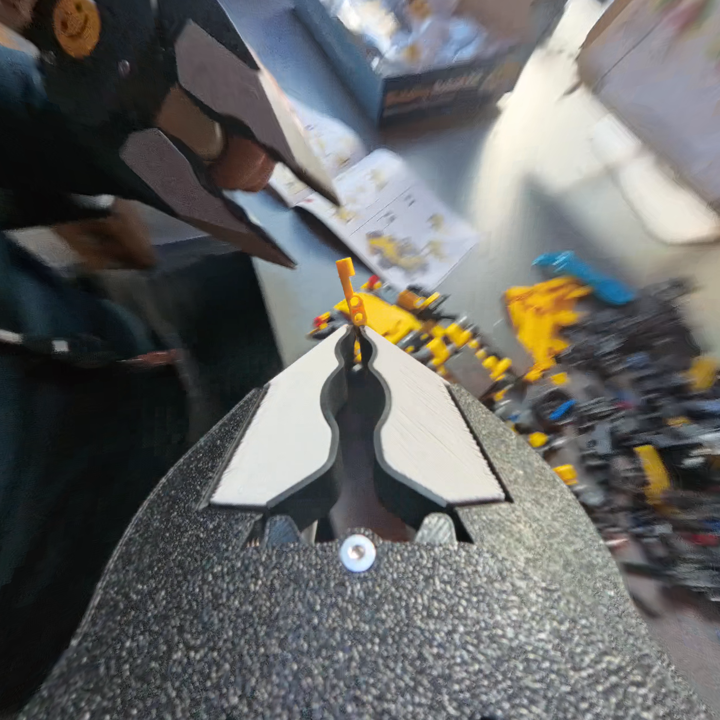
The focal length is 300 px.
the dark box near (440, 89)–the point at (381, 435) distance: 49 cm
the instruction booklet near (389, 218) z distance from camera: 33 cm
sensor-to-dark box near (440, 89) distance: 39 cm
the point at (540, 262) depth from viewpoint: 34 cm
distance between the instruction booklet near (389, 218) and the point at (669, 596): 40 cm
